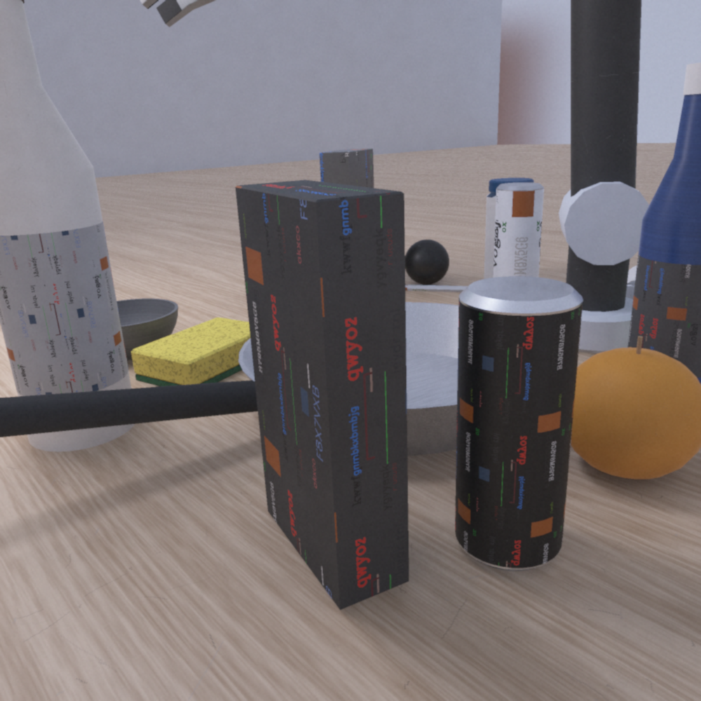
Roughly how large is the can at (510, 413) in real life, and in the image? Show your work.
Physical span ≈ 13.8 cm
Opposite edges: (498, 569), (522, 276)
Apparent span = √((522 - 498)² + (569 - 276)²) = 294 px
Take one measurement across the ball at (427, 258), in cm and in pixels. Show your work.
Physical span ≈ 5.8 cm
Opposite edges: (427, 239), (427, 284)
Apparent span = 284 - 239 = 45 px
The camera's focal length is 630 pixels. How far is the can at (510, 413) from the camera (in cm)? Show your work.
Distance = focal length × physical span / apparent span = 630 × 13.8 / 294 = 29.6 cm
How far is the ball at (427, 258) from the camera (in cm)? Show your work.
Distance = focal length × physical span / apparent span = 630 × 5.8 / 45 = 81.2 cm
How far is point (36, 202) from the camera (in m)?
0.382
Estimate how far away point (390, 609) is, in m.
0.281
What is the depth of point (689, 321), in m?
0.399
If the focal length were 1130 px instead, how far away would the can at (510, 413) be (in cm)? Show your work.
Distance = focal length × physical span / apparent span = 1130 × 13.8 / 294 = 53.0 cm
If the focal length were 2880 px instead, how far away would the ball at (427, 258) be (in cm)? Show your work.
Distance = focal length × physical span / apparent span = 2880 × 5.8 / 45 = 371.2 cm
